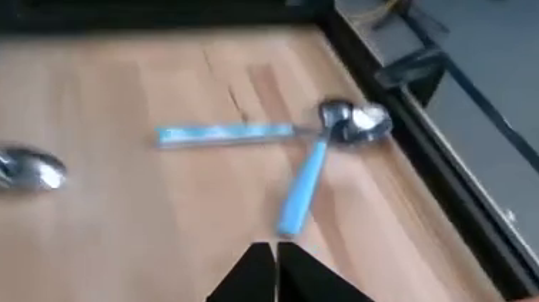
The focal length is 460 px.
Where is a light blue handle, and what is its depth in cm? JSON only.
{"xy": [230, 133], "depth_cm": 33.8}
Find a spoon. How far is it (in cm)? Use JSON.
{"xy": [14, 168], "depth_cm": 28.9}
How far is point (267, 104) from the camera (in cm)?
37.2
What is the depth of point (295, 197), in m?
0.305
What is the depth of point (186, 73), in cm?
38.4
